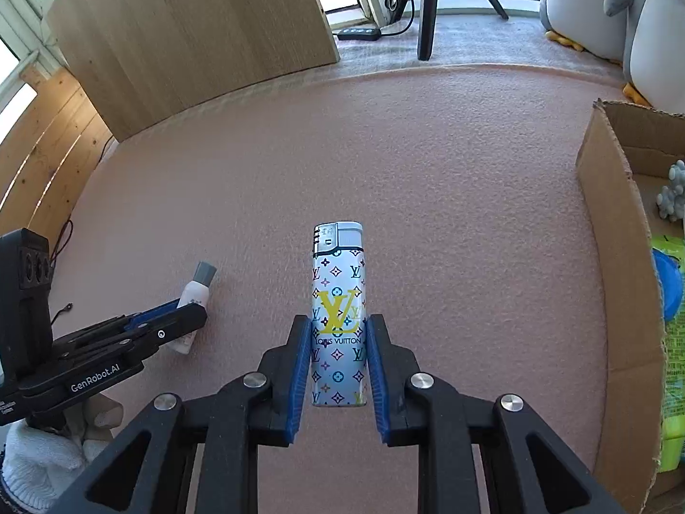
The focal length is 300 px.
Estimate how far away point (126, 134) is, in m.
0.52
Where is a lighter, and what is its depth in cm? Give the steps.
Position in the image: (337, 250)
Edge pixels: (312, 313), (365, 314)
Span in pixels = sqrt((365 - 312)^2 + (314 - 313)^2) = 53 px
Actual span ≈ 2.2 cm
Depth = focal length * actual span / span in pixels = 300 * 2.2 / 53 = 12.5 cm
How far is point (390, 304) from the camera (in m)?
0.18
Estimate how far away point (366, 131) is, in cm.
25.2
